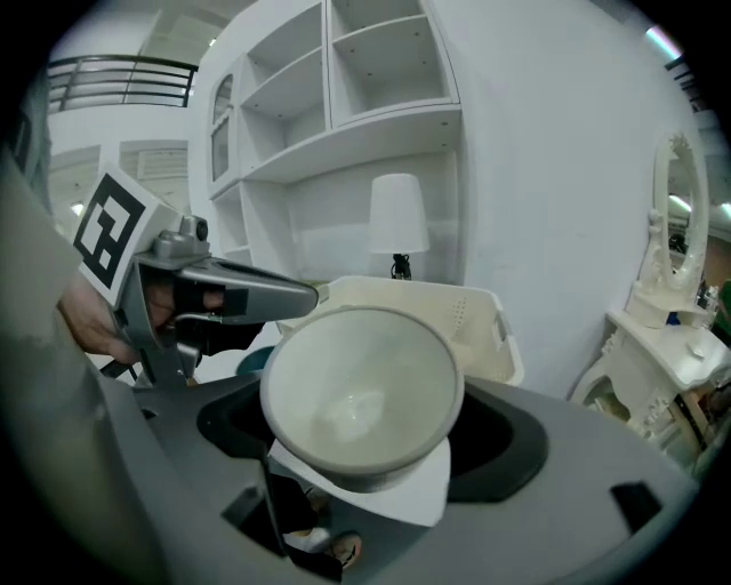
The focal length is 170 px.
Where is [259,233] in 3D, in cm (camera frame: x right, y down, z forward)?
(-42.2, -22.7, 60.8)

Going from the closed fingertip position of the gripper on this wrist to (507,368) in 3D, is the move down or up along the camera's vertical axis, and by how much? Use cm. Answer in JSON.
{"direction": "down", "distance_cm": 3.4}

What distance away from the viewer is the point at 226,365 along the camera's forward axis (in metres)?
0.345

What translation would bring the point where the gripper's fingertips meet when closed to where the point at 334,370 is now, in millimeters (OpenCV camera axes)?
(-13, -2, -4)

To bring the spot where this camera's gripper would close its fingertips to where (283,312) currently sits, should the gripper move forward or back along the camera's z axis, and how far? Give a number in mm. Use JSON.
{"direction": "forward", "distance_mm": 22}

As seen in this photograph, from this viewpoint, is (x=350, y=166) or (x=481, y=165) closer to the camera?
(x=481, y=165)

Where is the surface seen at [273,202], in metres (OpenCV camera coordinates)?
(-0.394, -0.376, 0.642)

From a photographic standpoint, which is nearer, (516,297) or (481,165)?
(481,165)

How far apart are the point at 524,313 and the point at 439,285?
0.463 meters

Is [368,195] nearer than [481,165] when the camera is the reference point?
No

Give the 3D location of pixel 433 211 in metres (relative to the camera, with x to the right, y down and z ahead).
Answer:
(0.227, -0.263, 0.526)

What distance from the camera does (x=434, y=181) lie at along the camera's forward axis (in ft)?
1.602

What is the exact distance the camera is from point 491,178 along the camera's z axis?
413 mm

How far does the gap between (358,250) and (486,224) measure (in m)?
0.475

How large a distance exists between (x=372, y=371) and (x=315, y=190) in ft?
2.525

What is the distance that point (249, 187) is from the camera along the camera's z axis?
528mm

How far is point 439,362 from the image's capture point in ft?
0.280

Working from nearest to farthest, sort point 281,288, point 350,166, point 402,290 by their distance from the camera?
1. point 281,288
2. point 402,290
3. point 350,166

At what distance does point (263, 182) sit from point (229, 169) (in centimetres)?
14.7

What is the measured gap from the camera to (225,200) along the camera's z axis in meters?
0.626

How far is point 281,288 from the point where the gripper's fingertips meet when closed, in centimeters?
8.0

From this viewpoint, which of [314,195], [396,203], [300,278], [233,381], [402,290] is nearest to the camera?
[233,381]

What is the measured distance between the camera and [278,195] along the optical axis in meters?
0.657

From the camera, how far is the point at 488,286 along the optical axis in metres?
0.533

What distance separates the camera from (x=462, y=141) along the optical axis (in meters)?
0.276

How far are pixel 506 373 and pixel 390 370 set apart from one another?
0.155 metres

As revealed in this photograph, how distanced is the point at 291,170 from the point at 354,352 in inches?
27.33
